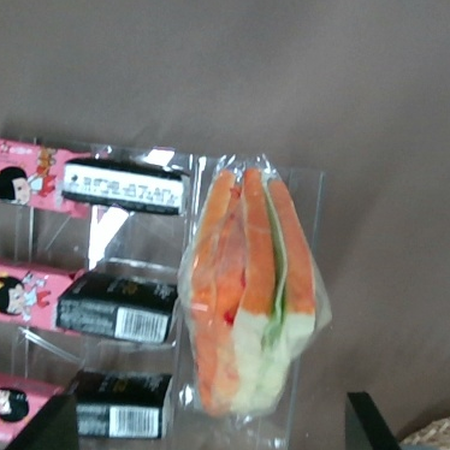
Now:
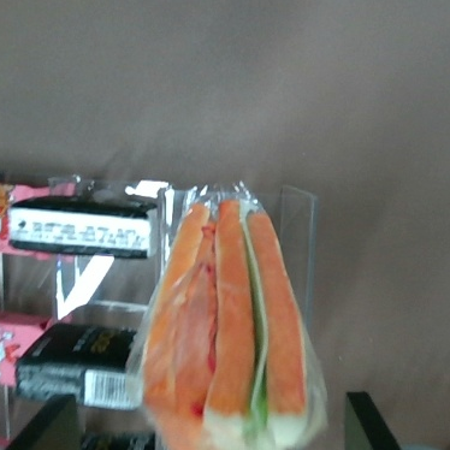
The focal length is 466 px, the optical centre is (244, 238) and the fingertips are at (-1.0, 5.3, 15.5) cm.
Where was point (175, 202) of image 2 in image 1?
[206, 168]
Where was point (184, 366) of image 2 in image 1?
[222, 280]
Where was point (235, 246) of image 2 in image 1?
[258, 202]
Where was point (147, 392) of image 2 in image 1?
[195, 296]
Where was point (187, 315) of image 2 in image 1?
[222, 247]
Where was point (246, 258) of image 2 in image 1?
[267, 211]
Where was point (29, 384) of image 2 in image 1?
[69, 316]
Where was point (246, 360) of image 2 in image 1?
[269, 279]
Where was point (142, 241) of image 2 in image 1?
[175, 199]
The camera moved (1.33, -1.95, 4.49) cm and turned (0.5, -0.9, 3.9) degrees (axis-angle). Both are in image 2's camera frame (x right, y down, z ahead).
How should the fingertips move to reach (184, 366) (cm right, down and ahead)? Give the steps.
Match in image 1: (222, 280)
Lens distortion: small
Without the rotation = (222, 280) rotated by (-0.5, 0.9, -3.9) degrees = (232, 285)
Shift in y = 285 − 366 = -81 px
Pixels from centre = 285 − 238 = 47 px
Depth = (focal length × move down − pixels from centre × move ahead) / shift = (466 × (-1.95) − 47 × 4.49) / (-81) = (-908.7 − 211.03) / (-81) = -1119.73 / (-81) = 13.8 cm
Right of the camera = (x − centre x) × depth / focal length = (184 − 244) × 13.8 / 466 = -1.8 cm
Down from the camera = (y − centre y) × depth / focal length = (366 − 238) × 13.8 / 466 = 3.8 cm
Offset = (right, down, depth) − fingertips = (-1.8, 3.8, 13.8) − (-1.0, 5.3, 15.5) = (-0.8, -1.5, -1.7) cm
Between the fingers? maybe
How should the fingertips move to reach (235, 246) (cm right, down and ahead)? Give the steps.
Match in image 1: (258, 202)
Lens distortion: small
Without the rotation = (258, 202) rotated by (-0.5, 0.9, -3.9) degrees = (263, 205)
Shift in y = 205 − 246 = -41 px
Pixels from centre = 205 − 238 = -33 px
Depth = (focal length × move down − pixels from centre × move ahead) / shift = (466 × (-1.95) − (-33) × 4.49) / (-41) = (-908.7 − (-148.17)) / (-41) = -760.53 / (-41) = 18.5 cm
Right of the camera = (x − centre x) × depth / focal length = (235 − 244) × 18.5 / 466 = -0.4 cm
Down from the camera = (y − centre y) × depth / focal length = (246 − 238) × 18.5 / 466 = 0.3 cm
Offset = (right, down, depth) − fingertips = (-0.4, 0.3, 18.5) − (-1.0, 5.3, 15.5) = (0.6, -5.0, 3.0) cm
Between the fingers? no
